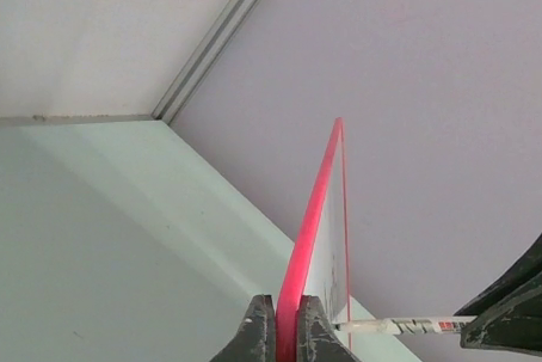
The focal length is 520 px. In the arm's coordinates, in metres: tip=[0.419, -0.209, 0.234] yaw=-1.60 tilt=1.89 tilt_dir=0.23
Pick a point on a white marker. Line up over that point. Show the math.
White marker: at (435, 325)
Where the gripper would land: (290, 307)
Error right in the image: about 0.135 m
Error up in the image: about 0.139 m (measured parallel to the ground, though from here the point appears below the landing spot)
Image right, in the arm's axes = (cos(yaw), sin(yaw)) = (cos(-1.60), sin(-1.60)) = (-0.029, -1.000)
Image up, in the arm's axes = (-sin(yaw), cos(yaw)) = (1.000, -0.029)
Move = error right * image right + error up * image up = 0.135 * (-0.029, -1.000) + 0.139 * (1.000, -0.029) = (0.135, -0.139) m
New position = tip + move = (0.419, -0.209) + (0.135, -0.139) = (0.554, -0.348) m
Length of the move = sqrt(0.135^2 + (-0.139)^2) = 0.194 m
Lined up already (within 0.02 m)? 0.194 >= 0.02, so no
